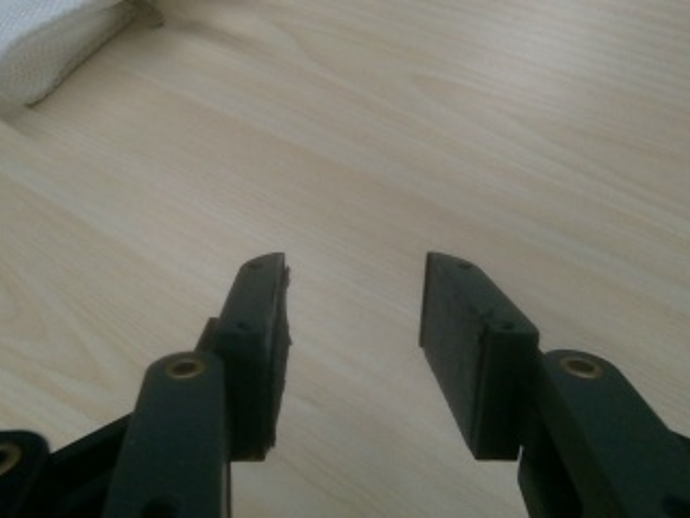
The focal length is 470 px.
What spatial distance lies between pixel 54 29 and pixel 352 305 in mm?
201

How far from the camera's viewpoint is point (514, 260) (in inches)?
7.43

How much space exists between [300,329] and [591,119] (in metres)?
0.166

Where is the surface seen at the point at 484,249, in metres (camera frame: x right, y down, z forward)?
(0.055, -0.004, 0.191)

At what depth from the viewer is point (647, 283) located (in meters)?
0.184

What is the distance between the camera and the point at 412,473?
152 mm

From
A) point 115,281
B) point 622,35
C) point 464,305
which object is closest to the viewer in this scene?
point 464,305

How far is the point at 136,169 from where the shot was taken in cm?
21.0

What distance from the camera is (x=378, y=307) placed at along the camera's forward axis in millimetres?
179

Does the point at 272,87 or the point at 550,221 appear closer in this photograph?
the point at 550,221

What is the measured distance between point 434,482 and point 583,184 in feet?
0.450

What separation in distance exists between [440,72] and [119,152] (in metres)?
0.162

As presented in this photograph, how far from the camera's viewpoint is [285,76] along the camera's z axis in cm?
23.7

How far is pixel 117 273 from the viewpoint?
18.4 centimetres

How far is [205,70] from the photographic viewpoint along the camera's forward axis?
240mm

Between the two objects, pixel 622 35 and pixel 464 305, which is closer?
pixel 464 305

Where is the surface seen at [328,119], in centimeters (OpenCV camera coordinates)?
(-0.8, -6.6, 22.2)

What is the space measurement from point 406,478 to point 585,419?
0.330 feet

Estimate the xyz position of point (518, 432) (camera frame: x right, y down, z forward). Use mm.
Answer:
(29, 29, 81)

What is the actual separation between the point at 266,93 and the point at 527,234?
13.8 cm

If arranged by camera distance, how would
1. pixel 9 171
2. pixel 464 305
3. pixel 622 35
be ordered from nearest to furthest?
pixel 464 305 < pixel 9 171 < pixel 622 35

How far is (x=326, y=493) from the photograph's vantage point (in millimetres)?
149

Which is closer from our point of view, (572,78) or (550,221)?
(550,221)
